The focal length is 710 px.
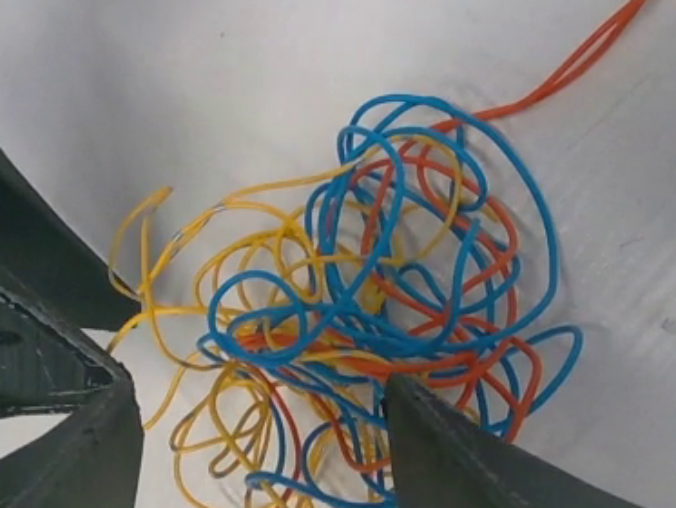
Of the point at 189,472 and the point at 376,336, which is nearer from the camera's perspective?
the point at 376,336

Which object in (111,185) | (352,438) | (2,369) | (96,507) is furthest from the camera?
(111,185)

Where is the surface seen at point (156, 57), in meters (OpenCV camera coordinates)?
(-0.067, -0.072, 0.259)

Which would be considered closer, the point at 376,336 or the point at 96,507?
the point at 96,507

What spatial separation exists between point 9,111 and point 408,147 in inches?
7.64

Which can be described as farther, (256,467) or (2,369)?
(256,467)

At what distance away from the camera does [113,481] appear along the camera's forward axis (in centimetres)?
11.4

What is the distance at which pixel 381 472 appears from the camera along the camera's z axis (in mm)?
198

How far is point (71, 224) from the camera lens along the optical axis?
27.7 cm

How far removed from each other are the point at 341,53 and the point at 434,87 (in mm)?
33

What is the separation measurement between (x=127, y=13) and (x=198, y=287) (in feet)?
0.36

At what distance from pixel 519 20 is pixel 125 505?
15.3 cm

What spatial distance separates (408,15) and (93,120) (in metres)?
0.13

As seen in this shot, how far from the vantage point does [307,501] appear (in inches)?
8.34

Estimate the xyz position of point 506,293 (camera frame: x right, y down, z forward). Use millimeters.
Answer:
(43, 10, 186)

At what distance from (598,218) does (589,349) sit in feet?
0.10

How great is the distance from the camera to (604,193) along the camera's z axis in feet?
0.59

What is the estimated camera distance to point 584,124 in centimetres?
18.3

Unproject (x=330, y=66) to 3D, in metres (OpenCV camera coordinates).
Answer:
(-0.003, -0.057, 0.222)

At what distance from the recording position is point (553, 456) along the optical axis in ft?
0.59

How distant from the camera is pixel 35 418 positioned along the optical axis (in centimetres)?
28.3

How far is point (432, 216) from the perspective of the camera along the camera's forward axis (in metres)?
0.20

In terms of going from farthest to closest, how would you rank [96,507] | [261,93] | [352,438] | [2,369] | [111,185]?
[111,185]
[261,93]
[352,438]
[2,369]
[96,507]
